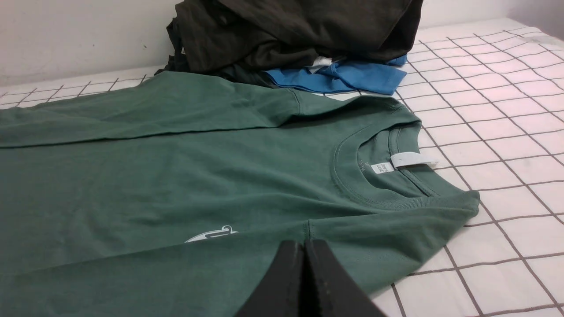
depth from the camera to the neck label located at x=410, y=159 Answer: 372 mm
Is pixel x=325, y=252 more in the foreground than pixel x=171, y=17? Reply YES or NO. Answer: YES
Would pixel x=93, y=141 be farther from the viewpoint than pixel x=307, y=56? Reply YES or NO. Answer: NO
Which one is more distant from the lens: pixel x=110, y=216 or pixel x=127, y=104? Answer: Pixel x=127, y=104
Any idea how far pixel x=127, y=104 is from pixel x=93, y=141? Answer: 85 mm
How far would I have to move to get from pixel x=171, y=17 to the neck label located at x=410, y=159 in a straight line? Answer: 509 mm
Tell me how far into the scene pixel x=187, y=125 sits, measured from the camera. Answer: 480 mm
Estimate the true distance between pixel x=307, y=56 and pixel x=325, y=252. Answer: 482 mm
